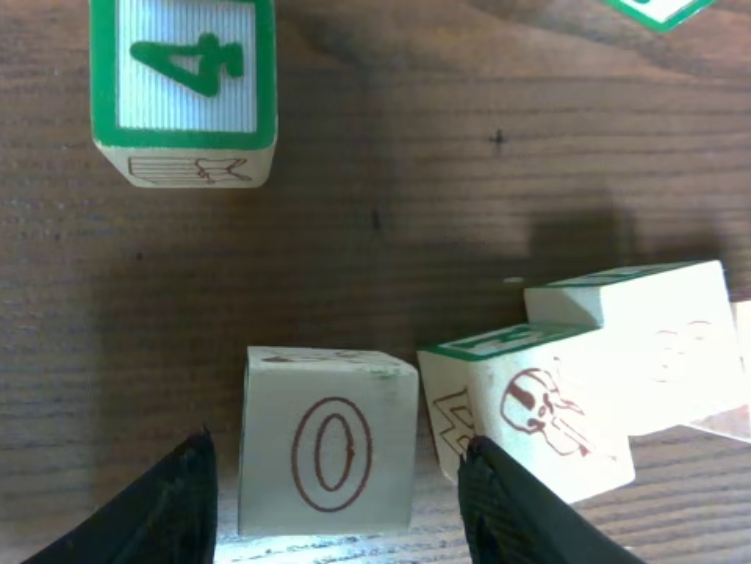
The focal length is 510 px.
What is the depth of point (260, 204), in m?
0.115
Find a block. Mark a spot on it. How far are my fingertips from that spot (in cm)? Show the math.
Where the fingertips would meet: at (335, 463), depth ≈ 9.5 cm
Block: at (330, 398), depth ≈ 8.5 cm
Forward = object depth − fingertip depth = 8.5 − 9.5 = -1.0 cm
Right of the fingertips ≈ -0.1 cm
Down from the fingertips ≈ -1.4 cm
Distance = √(forward² + right² + down²) = √((-1.0)² + (-0.1)² + (-1.4)²) = 1.7 cm
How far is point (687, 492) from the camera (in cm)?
13.4
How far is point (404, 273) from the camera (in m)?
0.121
